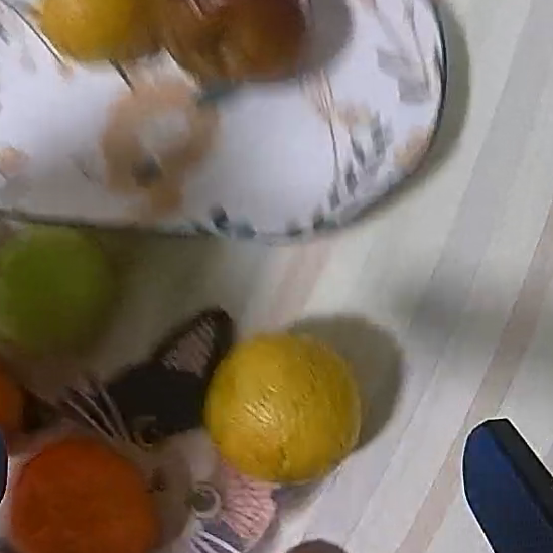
[INFO] the yellow lemon @ (283, 407) width (real): 59mm
[INFO] measured distance the oval patterned plate @ (379, 135) to the yellow lemon @ (283, 407): 126mm
